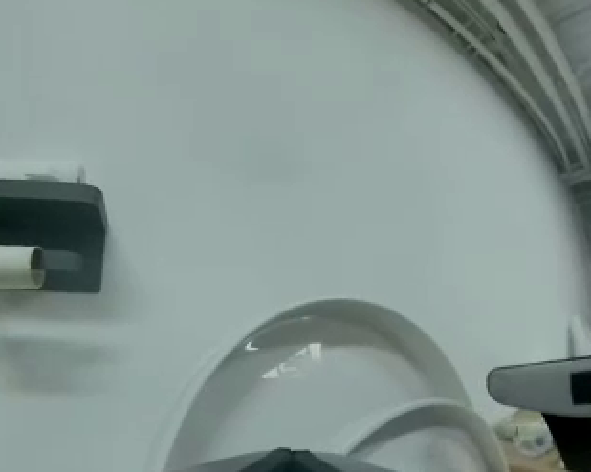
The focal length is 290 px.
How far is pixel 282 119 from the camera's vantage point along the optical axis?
55.6 cm

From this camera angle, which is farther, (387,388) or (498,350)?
(498,350)

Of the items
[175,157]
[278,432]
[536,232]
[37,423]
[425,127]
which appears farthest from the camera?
[536,232]

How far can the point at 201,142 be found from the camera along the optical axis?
45.1 cm

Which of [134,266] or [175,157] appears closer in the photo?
[134,266]

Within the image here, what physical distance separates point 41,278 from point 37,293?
0.260 feet

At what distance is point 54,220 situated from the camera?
264 millimetres

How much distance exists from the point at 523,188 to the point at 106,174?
67.01 inches

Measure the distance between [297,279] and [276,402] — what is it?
271 mm

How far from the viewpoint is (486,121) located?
127.7cm

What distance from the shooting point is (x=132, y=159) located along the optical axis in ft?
1.264

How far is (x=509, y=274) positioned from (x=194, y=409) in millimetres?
1142

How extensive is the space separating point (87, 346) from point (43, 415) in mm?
99

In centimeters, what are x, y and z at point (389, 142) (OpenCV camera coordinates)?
(22.9, -23.8, 72.1)

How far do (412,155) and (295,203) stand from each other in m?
0.431

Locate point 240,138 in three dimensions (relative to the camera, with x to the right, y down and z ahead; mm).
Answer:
(-91, -165, 490)

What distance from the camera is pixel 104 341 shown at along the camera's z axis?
0.289m

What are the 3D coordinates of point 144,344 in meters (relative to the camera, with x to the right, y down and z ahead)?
(-0.187, 0.126, 0.310)

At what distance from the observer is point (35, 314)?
0.259 meters

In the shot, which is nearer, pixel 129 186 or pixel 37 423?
pixel 37 423

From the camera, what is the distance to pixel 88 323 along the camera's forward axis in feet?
0.941

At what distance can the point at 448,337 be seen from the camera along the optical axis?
613mm

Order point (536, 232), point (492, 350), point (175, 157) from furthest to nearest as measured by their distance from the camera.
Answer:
point (536, 232), point (492, 350), point (175, 157)
